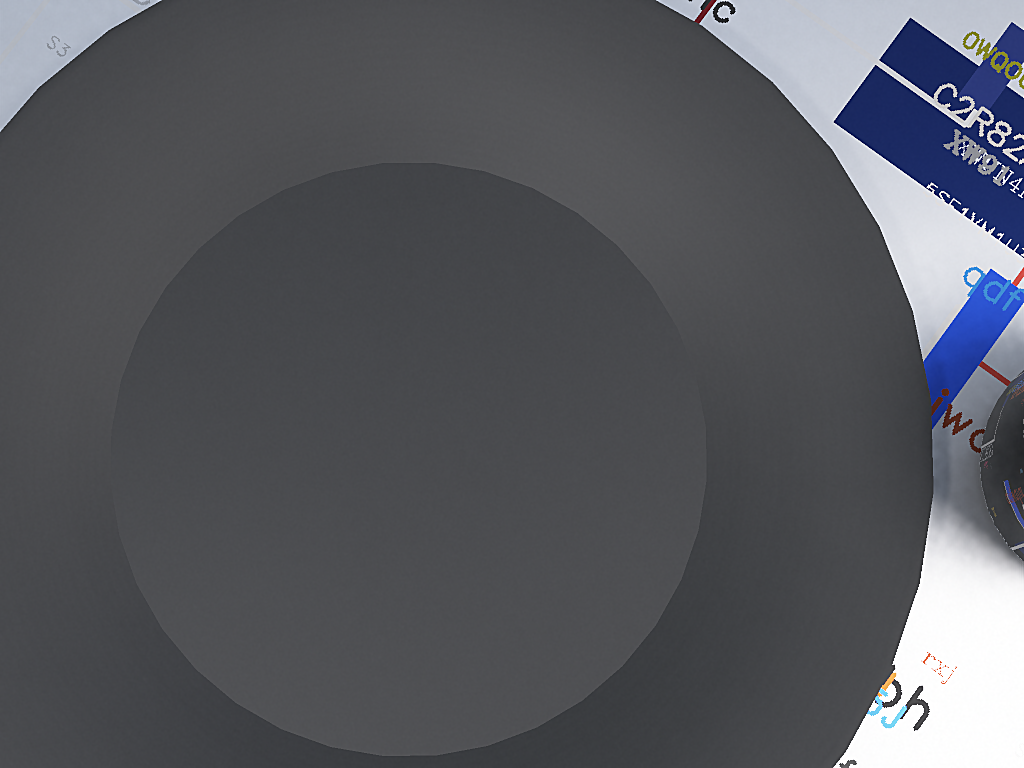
What's the depth to pixel 176,233? 69.4cm.
Say how far pixel 341,417 is from pixel 222,232. 5.8cm.
How much distance separates the camera from pixel 104,153? 68.9cm.
Distance, pixel 104,153 to pixel 721,329? 16.6cm.
How far into the scene is pixel 721,329, counting from the camera? 68.9cm.
